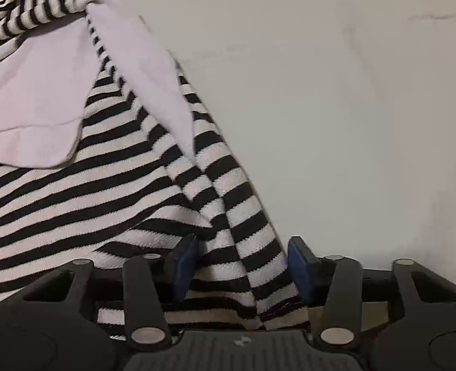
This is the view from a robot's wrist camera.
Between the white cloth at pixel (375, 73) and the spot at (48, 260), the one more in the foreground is the spot at (48, 260).
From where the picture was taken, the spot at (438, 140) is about 0.188 meters away.
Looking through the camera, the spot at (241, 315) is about 0.150 meters away.
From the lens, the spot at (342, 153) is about 0.191 meters away.
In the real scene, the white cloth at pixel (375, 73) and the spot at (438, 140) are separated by 0.067 meters, point to point.
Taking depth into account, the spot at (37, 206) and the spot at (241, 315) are 0.150 meters apart.
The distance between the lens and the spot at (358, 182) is 0.185 meters.
